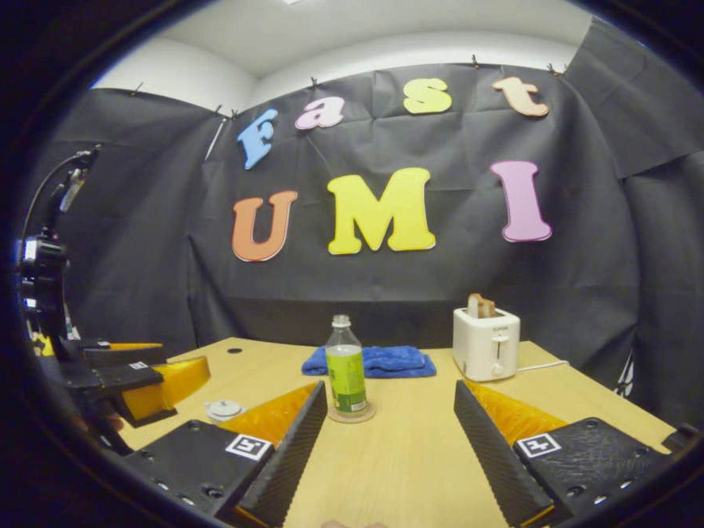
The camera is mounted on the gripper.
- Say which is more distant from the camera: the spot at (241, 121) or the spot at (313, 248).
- The spot at (241, 121) is the more distant one.
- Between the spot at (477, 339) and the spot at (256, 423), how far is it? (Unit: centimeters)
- I get 49.9 cm.
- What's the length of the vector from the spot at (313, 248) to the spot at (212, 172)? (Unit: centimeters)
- The distance is about 97.5 cm.
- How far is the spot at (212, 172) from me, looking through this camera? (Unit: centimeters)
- Around 126.9 cm.
